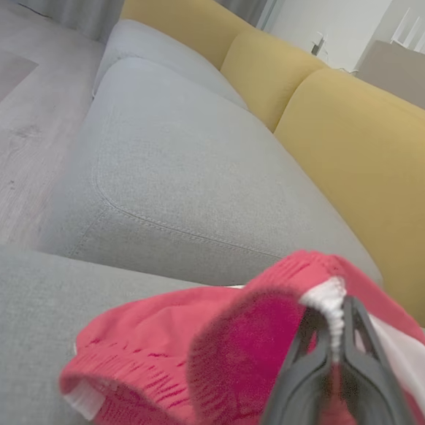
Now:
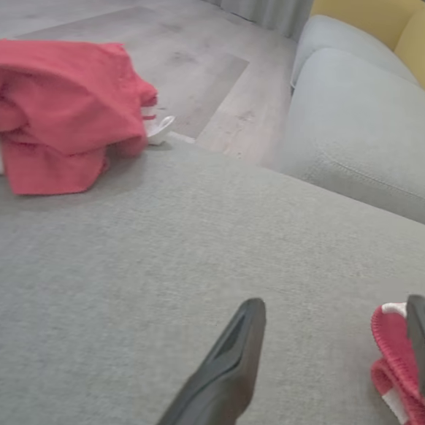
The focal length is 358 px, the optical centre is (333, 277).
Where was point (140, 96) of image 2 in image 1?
out of view
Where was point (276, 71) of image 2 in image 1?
[77, 77]
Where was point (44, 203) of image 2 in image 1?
out of view
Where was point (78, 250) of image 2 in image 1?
out of view
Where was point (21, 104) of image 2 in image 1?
out of view
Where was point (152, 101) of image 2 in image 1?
out of view
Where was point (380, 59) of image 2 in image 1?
[202, 77]
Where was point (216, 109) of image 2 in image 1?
out of view
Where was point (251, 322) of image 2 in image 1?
moved
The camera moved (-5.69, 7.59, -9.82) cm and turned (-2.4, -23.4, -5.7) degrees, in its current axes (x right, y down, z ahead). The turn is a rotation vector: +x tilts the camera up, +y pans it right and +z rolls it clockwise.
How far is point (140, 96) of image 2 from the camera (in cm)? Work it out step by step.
Match in image 1: out of view, so can't triangulate
Depth: about 32.6 cm
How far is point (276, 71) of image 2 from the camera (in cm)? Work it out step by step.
Match in image 1: (77, 77)
Lens distortion: too large to triangulate
Depth: about 212.9 cm
